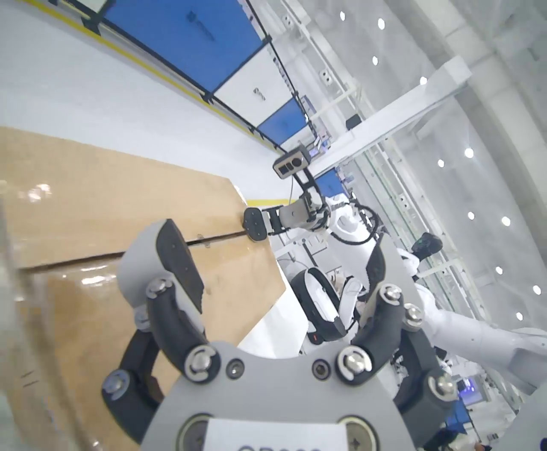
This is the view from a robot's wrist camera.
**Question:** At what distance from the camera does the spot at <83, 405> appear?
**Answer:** around 0.10 m

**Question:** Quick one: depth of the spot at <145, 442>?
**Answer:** around 0.04 m

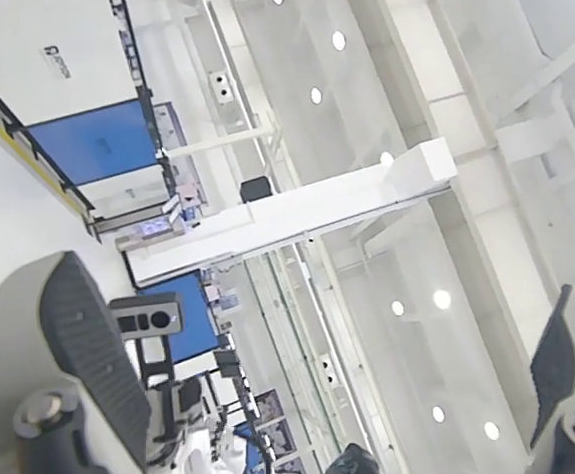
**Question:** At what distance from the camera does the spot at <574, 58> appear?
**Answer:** around 4.48 m

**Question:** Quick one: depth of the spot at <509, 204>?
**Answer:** around 5.48 m

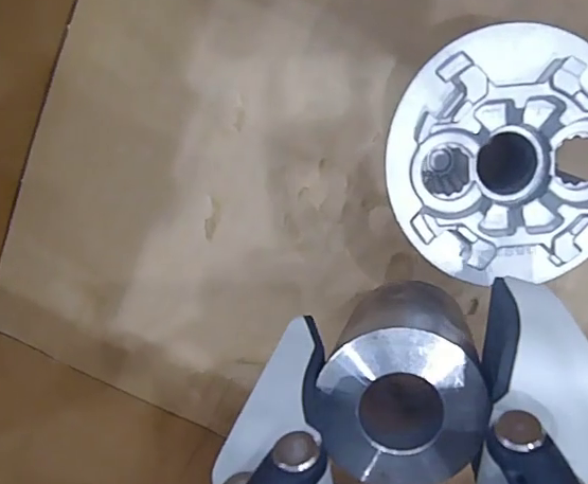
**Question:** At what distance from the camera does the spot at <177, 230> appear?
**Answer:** around 0.19 m

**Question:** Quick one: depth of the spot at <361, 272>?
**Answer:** around 0.18 m

